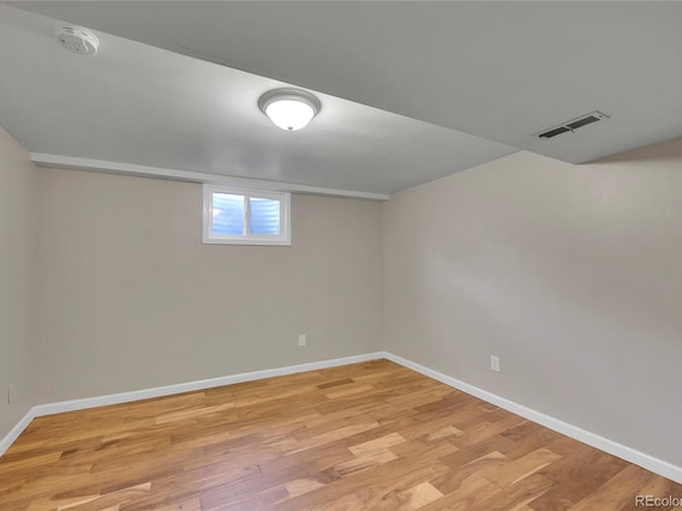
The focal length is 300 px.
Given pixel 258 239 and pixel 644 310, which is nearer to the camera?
pixel 644 310

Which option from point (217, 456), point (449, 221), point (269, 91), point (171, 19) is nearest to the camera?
point (171, 19)

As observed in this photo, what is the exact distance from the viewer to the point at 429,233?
142 inches

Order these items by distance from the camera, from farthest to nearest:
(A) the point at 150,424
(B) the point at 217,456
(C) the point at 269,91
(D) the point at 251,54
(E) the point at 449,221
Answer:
(E) the point at 449,221
(A) the point at 150,424
(B) the point at 217,456
(C) the point at 269,91
(D) the point at 251,54

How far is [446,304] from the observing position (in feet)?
11.1

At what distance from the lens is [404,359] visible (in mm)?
3942

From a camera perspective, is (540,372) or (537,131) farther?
(540,372)

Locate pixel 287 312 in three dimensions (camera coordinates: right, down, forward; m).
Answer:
(-0.65, 0.69, 3.63)

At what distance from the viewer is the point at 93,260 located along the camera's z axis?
107 inches

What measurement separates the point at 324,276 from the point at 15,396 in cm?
293

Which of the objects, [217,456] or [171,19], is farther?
[217,456]

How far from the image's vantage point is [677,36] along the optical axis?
1.07 m

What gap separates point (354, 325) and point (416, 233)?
146 cm

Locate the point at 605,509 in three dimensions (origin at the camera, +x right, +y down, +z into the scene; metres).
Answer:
(1.39, 1.34, 1.65)

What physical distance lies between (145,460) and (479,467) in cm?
218

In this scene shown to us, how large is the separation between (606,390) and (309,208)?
125 inches

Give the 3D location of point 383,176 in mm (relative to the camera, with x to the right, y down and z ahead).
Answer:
(465, -875, 3378)

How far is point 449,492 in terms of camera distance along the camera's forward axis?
1743 mm

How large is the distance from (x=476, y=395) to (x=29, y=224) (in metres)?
4.25

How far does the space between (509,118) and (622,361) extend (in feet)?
6.00

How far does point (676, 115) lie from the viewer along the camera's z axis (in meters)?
1.64

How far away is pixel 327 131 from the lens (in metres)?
2.19

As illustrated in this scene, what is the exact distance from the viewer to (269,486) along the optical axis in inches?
69.1
